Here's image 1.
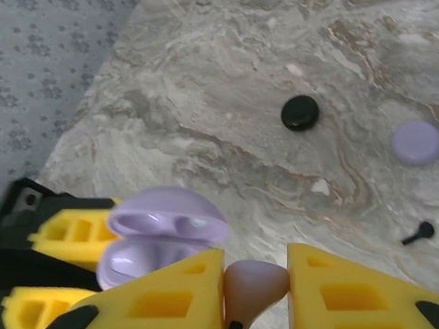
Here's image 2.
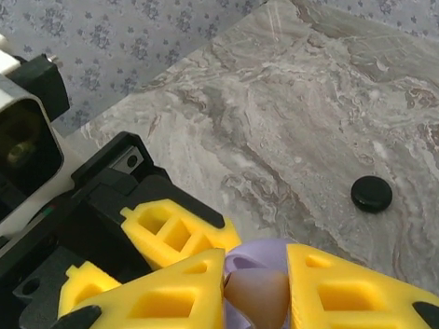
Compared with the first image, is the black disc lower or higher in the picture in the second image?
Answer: lower
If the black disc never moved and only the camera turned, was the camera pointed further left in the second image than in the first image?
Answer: yes
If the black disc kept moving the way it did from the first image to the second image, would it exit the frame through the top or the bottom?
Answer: the bottom
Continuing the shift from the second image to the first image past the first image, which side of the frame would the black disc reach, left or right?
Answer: left
